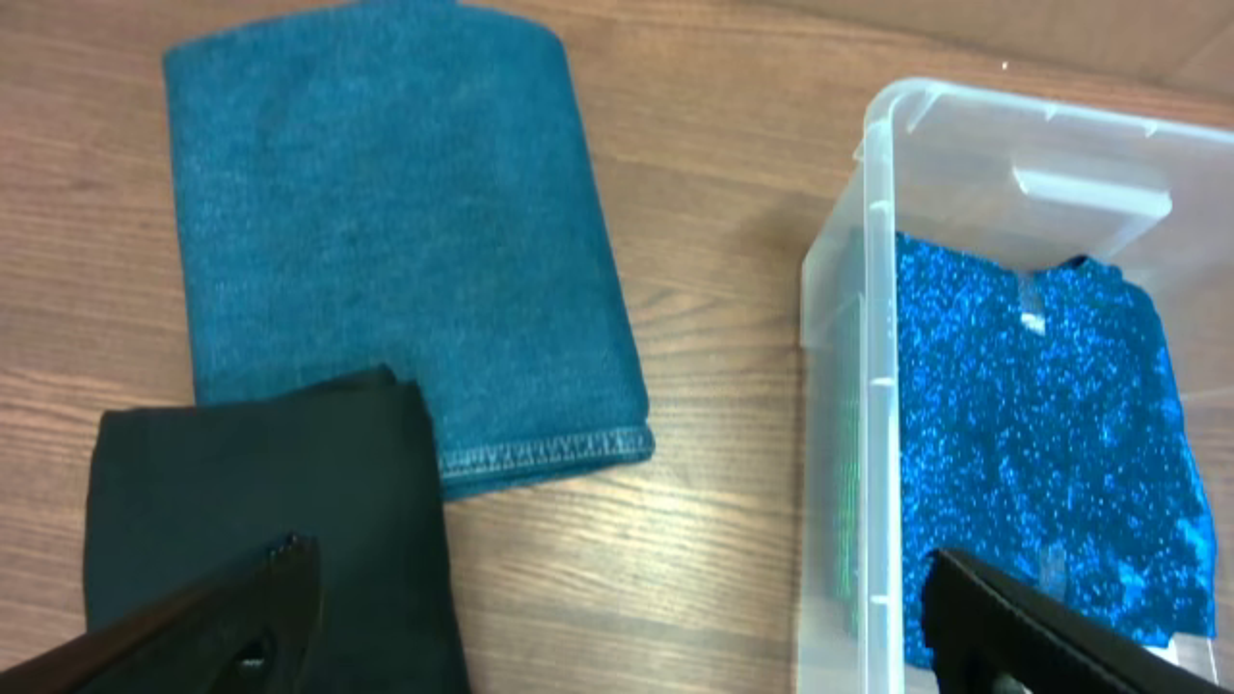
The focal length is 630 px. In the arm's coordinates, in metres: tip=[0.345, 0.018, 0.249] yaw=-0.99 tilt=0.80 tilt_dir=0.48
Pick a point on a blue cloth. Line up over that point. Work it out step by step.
Blue cloth: pixel (392, 222)
Where the gripper would land: (566, 571)
Offset right in the picture ≈ -0.101 m
Offset up in the picture ≈ 0.175 m
Picture right, in the arm's axes = (cos(yaw), sin(yaw)) = (cos(-0.99), sin(-0.99)) = (0.549, -0.836)
Picture up, in the arm's axes = (-sin(yaw), cos(yaw)) = (0.836, 0.549)
Move = offset right × picture right + offset up × picture up = -0.101 × (0.549, -0.836) + 0.175 × (0.836, 0.549) = (0.091, 0.181) m
Goal = tip + move = (0.345, 0.018) + (0.091, 0.181) = (0.436, 0.199) m
Length of the move = √(0.091² + 0.181²) = 0.203 m
Lined up to begin with (within 0.02 m)? 0.203 ≥ 0.02, so no
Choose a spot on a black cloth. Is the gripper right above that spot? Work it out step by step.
Black cloth: pixel (216, 479)
Where the gripper would land: (566, 571)
Offset right in the picture ≈ -0.151 m
Offset up in the picture ≈ 0.034 m
Picture right, in the arm's axes = (cos(yaw), sin(yaw)) = (cos(-0.99), sin(-0.99)) = (0.549, -0.836)
Picture up, in the arm's axes = (-sin(yaw), cos(yaw)) = (0.836, 0.549)
Move = offset right × picture right + offset up × picture up = -0.151 × (0.549, -0.836) + 0.034 × (0.836, 0.549) = (-0.054, 0.145) m
Goal = tip + move = (0.345, 0.018) + (-0.054, 0.145) = (0.291, 0.163) m
Length of the move = √((-0.054)² + 0.145²) = 0.155 m
Lined up (within 0.02 m)? 0.155 ≥ 0.02, so no
